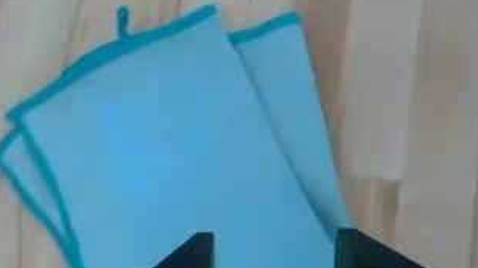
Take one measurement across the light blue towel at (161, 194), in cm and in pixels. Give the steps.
Real span ≈ 18.5 cm
Endpoints: (50, 232), (325, 140)
Apparent span = √((325 − 50)² + (232 − 140)²) = 290 px
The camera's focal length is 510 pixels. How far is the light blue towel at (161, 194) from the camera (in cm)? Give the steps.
Depth = focal length × real span ÷ apparent span = 510 × 18.5 ÷ 290 = 32.5 cm
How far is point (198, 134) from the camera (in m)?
0.322
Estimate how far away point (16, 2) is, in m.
0.356
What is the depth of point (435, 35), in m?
0.313
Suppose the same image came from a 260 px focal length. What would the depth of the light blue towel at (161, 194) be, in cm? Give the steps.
Depth = focal length × real span ÷ apparent span = 260 × 18.5 ÷ 290 = 16.6 cm
